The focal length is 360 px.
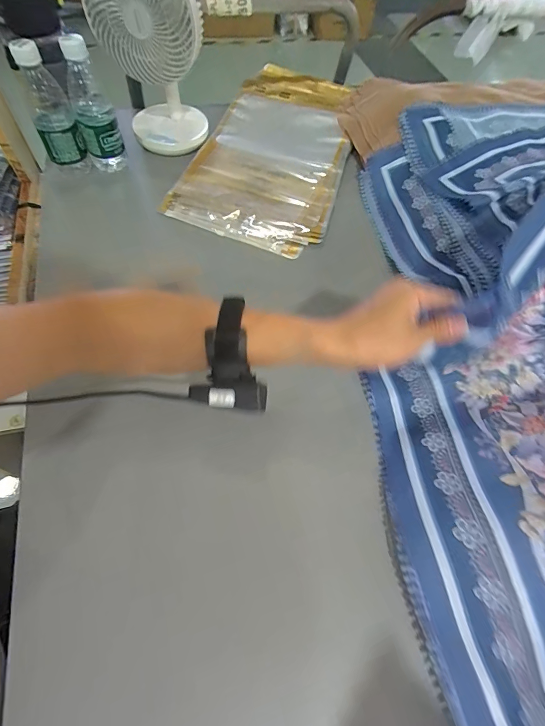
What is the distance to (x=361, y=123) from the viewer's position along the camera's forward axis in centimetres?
65.8

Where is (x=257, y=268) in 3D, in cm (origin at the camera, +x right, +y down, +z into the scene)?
(-2.2, -14.3, 53.6)

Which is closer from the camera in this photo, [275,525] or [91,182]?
[275,525]

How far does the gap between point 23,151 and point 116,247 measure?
235 millimetres

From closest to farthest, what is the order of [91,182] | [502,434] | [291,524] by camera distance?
[502,434], [291,524], [91,182]

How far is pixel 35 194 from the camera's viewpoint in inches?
23.64

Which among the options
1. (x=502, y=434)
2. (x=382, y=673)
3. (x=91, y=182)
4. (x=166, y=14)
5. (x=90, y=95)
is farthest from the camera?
(x=91, y=182)

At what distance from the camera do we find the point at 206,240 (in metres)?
0.544

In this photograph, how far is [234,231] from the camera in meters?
0.554

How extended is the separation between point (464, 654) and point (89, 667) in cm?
33.9

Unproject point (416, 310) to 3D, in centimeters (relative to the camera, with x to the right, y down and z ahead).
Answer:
(12.4, -4.6, 30.8)

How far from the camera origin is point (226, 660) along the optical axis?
0.363 meters

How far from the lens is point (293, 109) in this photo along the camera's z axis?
69.8 cm

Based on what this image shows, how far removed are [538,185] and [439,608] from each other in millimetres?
556

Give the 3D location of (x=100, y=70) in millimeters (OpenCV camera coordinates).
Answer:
(-261, -446, 534)

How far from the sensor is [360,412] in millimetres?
433

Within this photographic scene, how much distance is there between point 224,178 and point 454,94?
467 millimetres

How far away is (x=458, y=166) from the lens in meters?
0.568

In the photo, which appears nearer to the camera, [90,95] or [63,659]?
[63,659]

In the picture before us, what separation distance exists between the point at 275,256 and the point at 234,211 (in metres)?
0.105

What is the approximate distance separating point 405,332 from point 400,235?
0.330 m

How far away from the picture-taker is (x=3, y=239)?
51.3 centimetres
